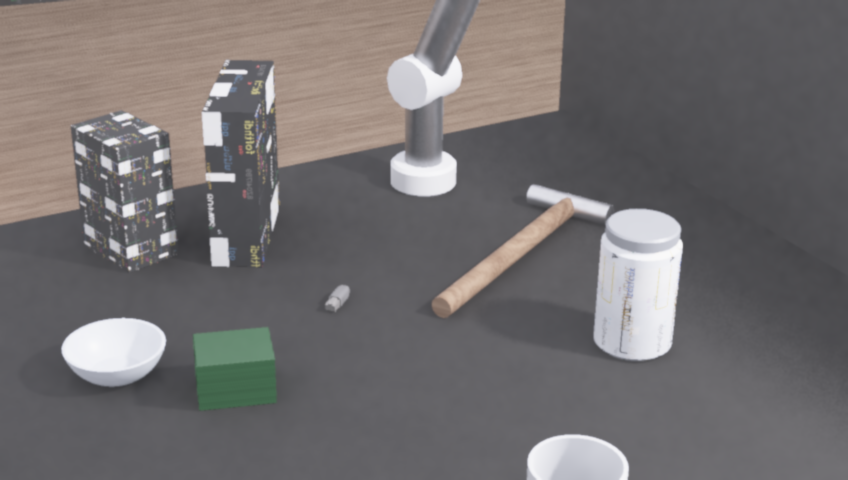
Q: What depth does the camera see the surface at (112, 379) at (m)?
A: 1.36
Q: Tell me how far into the scene the box @ (241, 162) sits, measured from the camera. Answer in m.
A: 1.56
Q: What's the camera depth reading for the hammer @ (522, 243) (m)?
A: 1.63
Q: In this image, is the jar @ (637, 284) over 3 metres away from the camera?
A: no
Q: The surface at (653, 290) and the jar @ (637, 284): distance (m)?
A: 0.02
